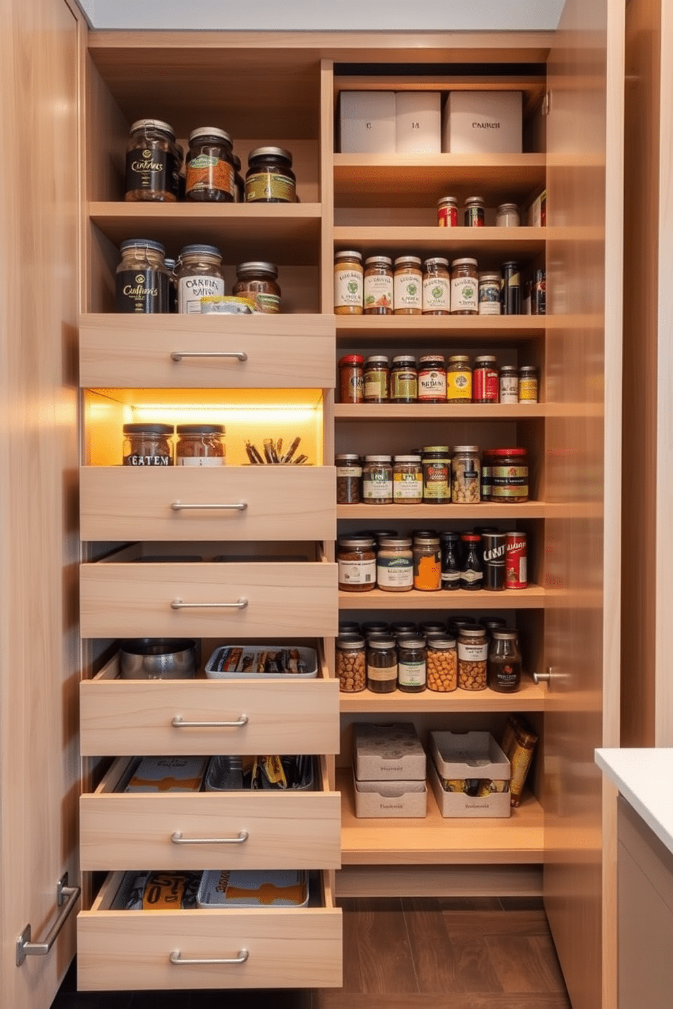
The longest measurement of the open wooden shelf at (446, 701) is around 43 cm.
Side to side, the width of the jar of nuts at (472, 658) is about 6 cm.
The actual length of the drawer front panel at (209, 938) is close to 45 cm.
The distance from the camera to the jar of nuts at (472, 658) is 230 cm.
